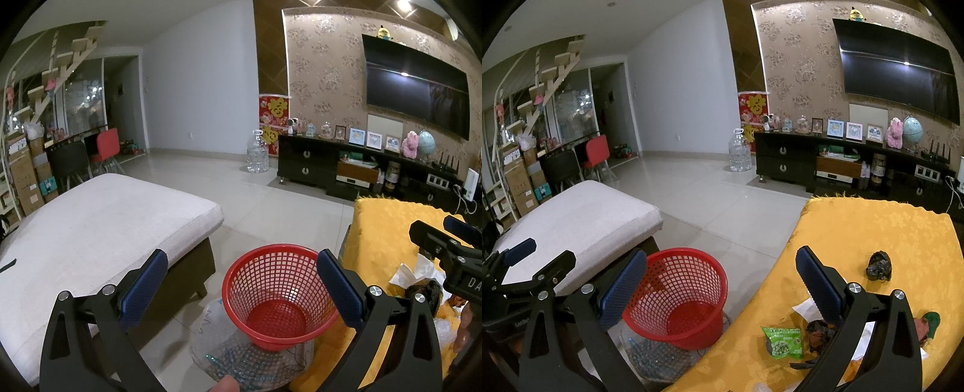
- estimated 3D distance, the spot at pixel (x=216, y=54) to the grey cushioned seat seen at (x=99, y=223): 234.4 cm
- nearest to cam (the spot at pixel (x=169, y=318)|the spot at pixel (x=222, y=124)): the spot at pixel (x=169, y=318)
- closest to lens, the red basket seen at (x=280, y=296) or the spot at pixel (x=216, y=54): the red basket seen at (x=280, y=296)
- distance from camera to the grey cushioned seat seen at (x=99, y=223): 40.1 cm
